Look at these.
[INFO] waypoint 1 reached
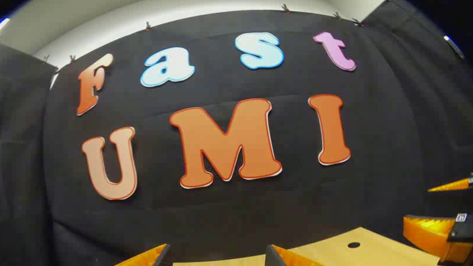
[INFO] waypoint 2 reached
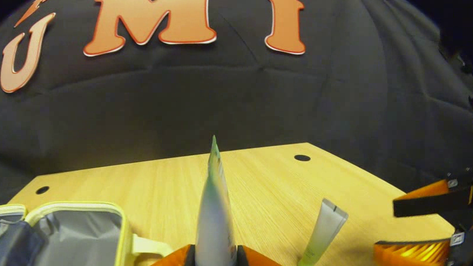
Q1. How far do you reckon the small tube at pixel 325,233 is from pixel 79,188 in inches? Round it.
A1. 24

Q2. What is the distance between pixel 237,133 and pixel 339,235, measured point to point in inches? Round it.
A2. 18

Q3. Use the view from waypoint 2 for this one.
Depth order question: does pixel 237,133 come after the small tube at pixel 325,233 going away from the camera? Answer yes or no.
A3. yes

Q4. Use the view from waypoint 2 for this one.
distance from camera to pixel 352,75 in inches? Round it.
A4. 28

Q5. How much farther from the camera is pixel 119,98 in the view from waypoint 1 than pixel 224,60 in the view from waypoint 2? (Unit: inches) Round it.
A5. 7

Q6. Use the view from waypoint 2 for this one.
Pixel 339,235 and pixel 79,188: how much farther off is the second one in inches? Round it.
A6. 5

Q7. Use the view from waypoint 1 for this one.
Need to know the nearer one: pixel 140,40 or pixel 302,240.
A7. pixel 302,240

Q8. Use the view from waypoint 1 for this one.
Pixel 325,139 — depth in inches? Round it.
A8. 27

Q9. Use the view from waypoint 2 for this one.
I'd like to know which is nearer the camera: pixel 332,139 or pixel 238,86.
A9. pixel 238,86

